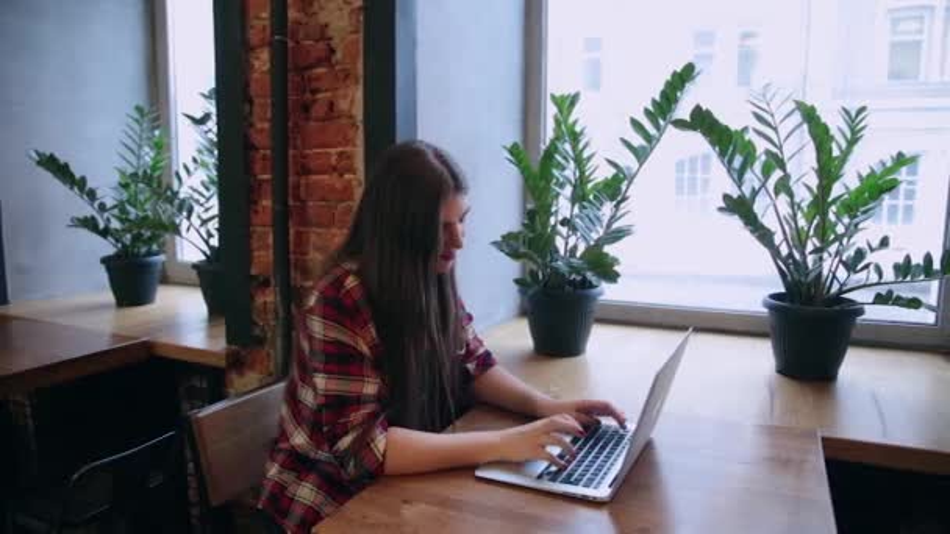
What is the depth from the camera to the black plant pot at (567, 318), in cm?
189.6
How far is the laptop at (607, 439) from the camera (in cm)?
109.6
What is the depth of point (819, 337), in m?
1.646
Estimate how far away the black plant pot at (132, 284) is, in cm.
250.6
